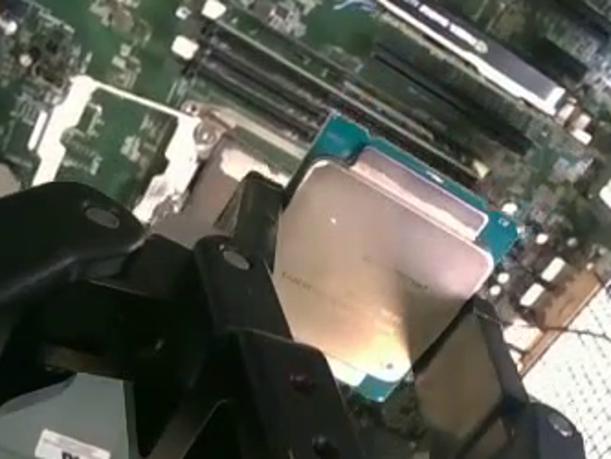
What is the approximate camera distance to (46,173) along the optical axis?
1.102 ft

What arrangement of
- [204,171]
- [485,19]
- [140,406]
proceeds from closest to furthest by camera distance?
[140,406], [485,19], [204,171]

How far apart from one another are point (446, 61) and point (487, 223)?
215 millimetres

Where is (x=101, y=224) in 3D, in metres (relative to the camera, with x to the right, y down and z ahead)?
(-0.029, 0.000, 0.106)

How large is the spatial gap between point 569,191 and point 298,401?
1.041 ft

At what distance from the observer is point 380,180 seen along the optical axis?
0.135 metres

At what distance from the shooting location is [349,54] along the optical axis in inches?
13.41

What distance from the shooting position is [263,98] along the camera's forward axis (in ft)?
1.142

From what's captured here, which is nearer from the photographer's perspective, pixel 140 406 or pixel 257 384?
pixel 257 384

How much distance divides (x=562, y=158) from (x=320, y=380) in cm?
30.4

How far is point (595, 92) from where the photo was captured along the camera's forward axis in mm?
345

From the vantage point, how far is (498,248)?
14.1cm

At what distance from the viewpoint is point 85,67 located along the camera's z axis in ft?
1.133

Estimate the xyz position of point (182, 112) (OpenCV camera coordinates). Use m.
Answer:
(-0.057, -0.054, 0.349)

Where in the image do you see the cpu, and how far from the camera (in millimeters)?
[369, 272], 142 millimeters

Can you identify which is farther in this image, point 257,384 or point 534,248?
point 534,248

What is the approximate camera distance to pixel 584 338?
33.7 centimetres

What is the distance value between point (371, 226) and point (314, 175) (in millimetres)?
15
